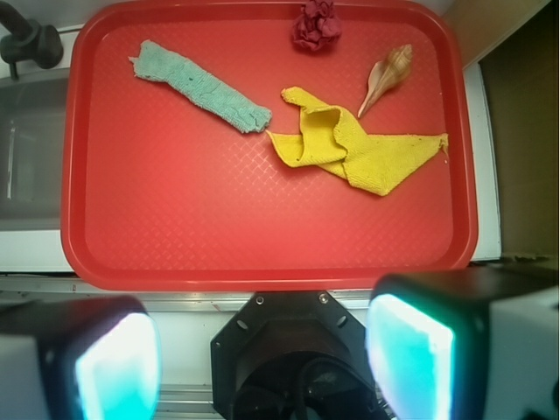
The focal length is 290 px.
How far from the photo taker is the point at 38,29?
26.6cm

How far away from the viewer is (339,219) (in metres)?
0.286

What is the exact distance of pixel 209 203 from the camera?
284 millimetres

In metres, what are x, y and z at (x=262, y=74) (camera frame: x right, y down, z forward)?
(-0.003, -0.143, 0.293)

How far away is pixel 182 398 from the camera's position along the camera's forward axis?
0.273 meters

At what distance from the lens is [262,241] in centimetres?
28.3

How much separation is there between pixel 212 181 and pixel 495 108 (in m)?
0.315

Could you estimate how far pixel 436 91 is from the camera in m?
0.297

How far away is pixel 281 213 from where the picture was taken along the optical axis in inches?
11.21

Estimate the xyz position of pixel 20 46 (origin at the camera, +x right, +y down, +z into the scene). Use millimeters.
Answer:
(-251, -171, 261)

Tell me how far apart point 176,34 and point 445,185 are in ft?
1.055

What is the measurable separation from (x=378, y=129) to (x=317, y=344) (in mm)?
215

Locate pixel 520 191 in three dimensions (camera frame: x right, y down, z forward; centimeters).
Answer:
(25.6, -2.3, 27.0)

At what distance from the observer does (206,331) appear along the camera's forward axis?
0.280m

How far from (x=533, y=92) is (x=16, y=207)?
1.734 ft

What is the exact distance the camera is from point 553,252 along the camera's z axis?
0.767 ft

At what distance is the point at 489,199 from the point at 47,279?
471 millimetres

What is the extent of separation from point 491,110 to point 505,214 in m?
0.116
